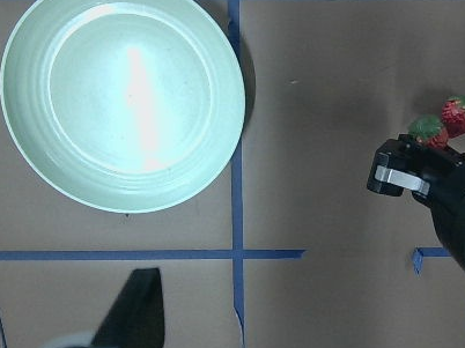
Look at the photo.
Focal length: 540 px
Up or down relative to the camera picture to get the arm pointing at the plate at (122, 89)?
up
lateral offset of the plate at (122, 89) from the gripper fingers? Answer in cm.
left 15.6 cm
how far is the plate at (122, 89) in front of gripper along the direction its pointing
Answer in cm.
30.6 cm
